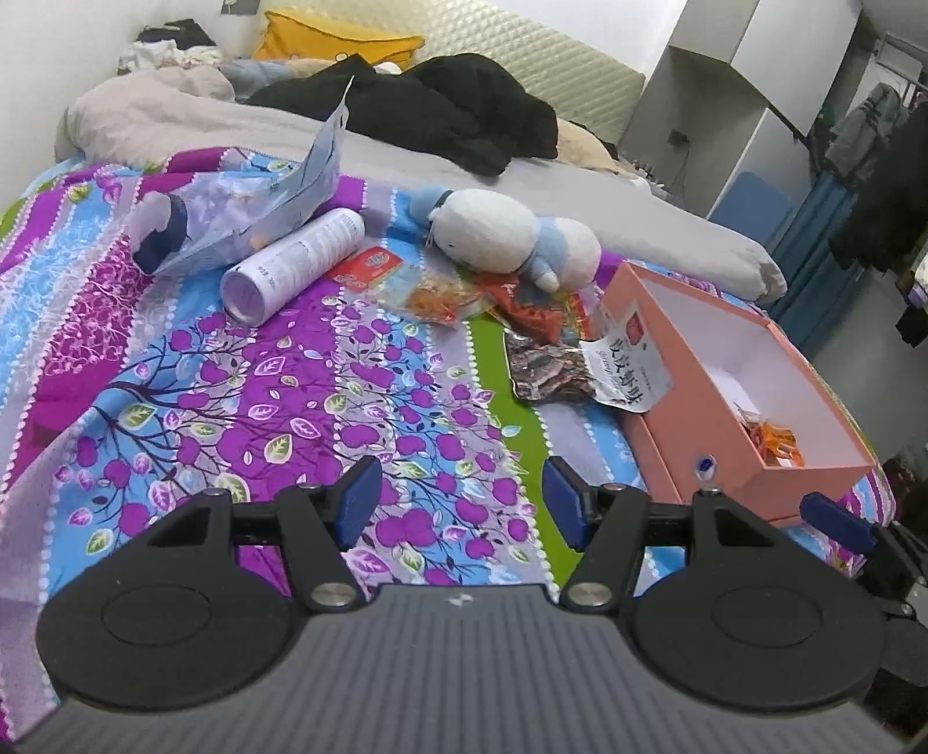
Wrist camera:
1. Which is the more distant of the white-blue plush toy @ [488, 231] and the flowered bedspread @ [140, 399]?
The white-blue plush toy.
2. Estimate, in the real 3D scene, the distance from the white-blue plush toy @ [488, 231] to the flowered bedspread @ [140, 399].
About 0.412m.
